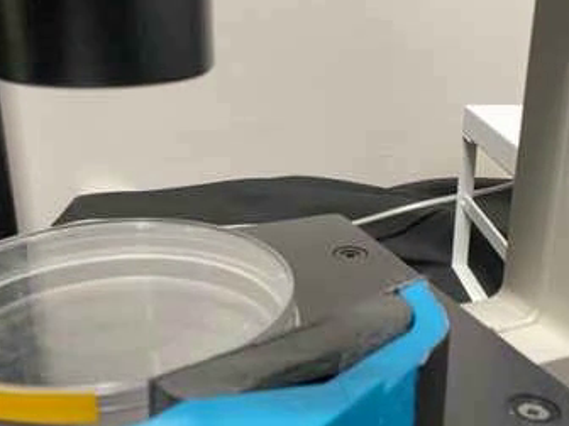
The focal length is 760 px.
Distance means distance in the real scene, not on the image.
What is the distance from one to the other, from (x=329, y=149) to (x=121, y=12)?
83.9cm

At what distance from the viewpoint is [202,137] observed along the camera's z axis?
94.8cm

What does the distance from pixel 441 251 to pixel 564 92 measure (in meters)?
0.600

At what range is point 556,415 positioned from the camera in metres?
0.176

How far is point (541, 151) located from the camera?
23.2cm

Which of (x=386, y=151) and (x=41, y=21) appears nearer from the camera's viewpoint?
(x=41, y=21)

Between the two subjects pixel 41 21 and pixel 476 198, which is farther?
pixel 476 198

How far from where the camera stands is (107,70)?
0.139m

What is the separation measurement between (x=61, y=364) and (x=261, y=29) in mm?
788

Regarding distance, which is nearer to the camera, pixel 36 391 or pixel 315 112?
pixel 36 391

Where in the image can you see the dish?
(105, 310)

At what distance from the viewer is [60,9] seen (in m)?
0.135

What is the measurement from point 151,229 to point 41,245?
28 millimetres

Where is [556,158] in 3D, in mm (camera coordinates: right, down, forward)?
(82, -17, 226)

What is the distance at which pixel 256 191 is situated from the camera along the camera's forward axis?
3.101ft

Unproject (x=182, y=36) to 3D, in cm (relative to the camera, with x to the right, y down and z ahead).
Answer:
(-1.9, -3.3, 14.4)

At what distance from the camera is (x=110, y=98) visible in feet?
3.004

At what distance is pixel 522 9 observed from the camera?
0.929 meters
